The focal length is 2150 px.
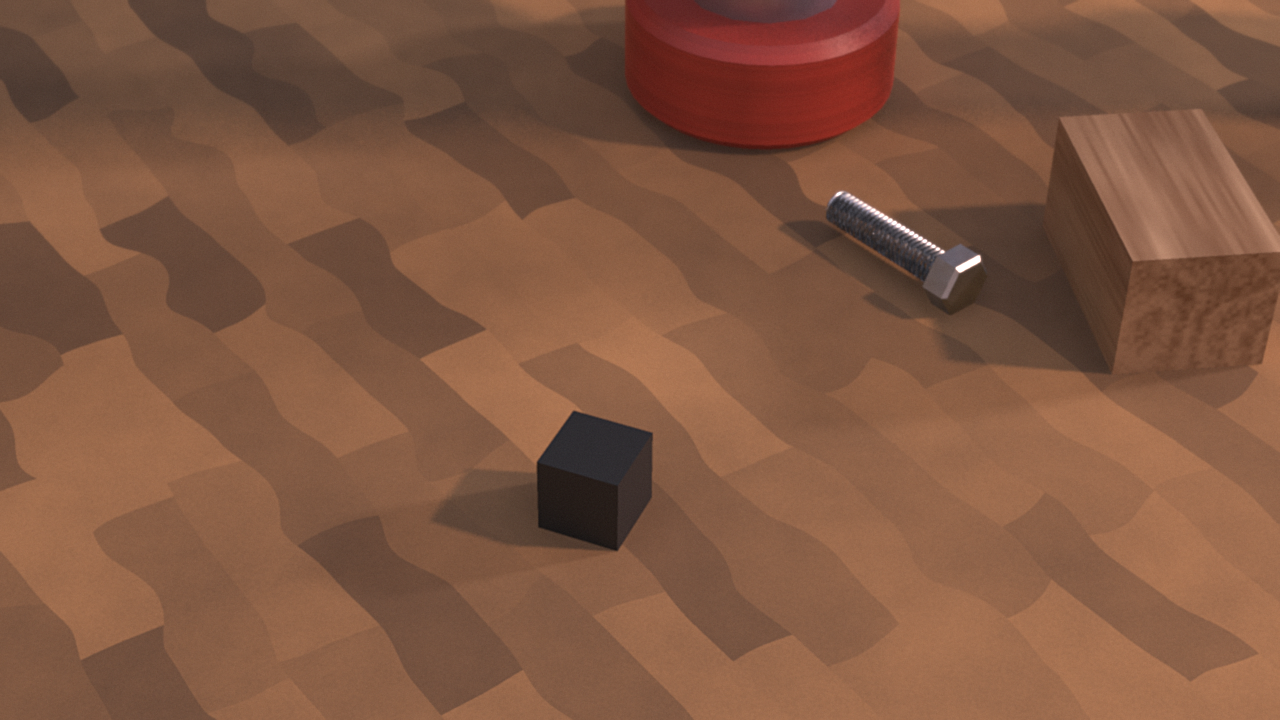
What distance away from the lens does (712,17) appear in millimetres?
628

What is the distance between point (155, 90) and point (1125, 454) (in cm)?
31.7

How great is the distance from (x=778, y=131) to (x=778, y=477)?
144 millimetres

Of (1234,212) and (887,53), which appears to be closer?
(1234,212)

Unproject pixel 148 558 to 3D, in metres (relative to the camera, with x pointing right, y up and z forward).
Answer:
(-0.114, -0.046, 0.498)

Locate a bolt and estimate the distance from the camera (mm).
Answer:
[912,253], 578 mm

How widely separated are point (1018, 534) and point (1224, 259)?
9.1 cm

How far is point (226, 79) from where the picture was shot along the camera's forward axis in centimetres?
66.6

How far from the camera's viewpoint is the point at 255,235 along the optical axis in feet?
1.97

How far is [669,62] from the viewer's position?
628 mm

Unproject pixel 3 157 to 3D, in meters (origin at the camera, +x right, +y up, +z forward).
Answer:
(-0.186, 0.059, 0.630)

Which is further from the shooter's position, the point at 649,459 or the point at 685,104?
the point at 685,104

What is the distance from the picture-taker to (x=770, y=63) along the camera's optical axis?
61.5 cm

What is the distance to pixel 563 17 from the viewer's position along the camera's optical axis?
699 millimetres

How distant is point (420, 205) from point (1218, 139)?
221 millimetres

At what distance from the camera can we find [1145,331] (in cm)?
54.7

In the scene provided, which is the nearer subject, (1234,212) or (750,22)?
(1234,212)

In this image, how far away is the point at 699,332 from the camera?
56.7cm
